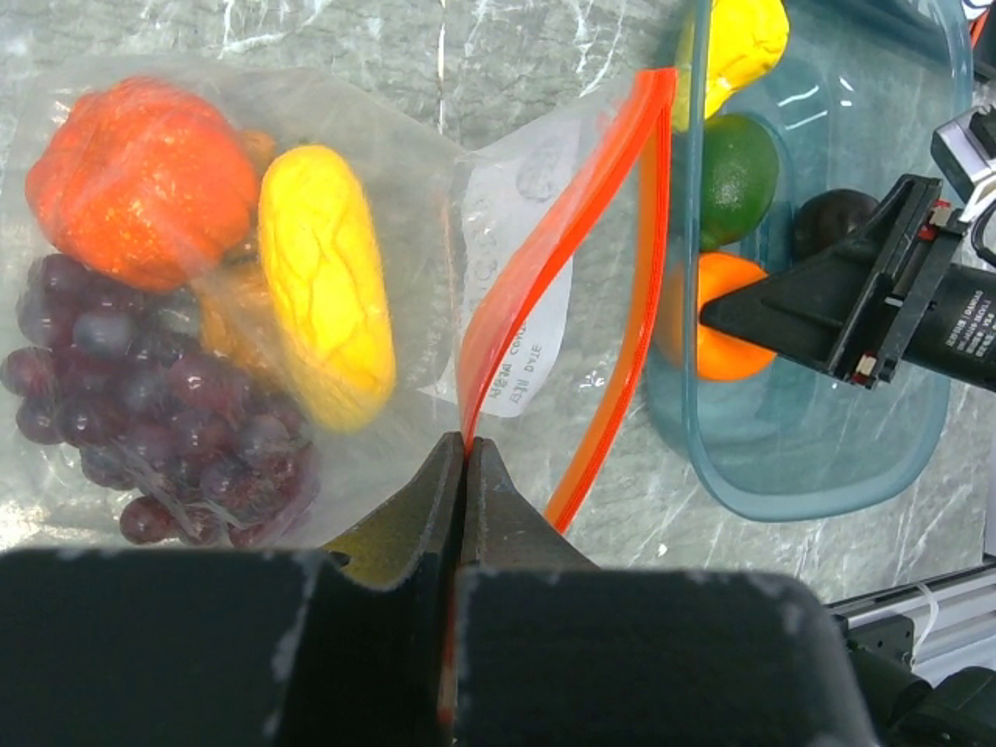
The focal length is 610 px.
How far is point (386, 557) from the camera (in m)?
0.076
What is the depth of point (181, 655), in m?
0.030
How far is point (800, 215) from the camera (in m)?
0.441
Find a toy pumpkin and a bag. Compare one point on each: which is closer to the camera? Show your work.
Toy pumpkin: pixel (143, 187), depth ≈ 21.5 cm
Bag: pixel (271, 287), depth ≈ 24.6 cm
Compare the depths: 21.5 < 24.6
Closer to the camera: toy pumpkin
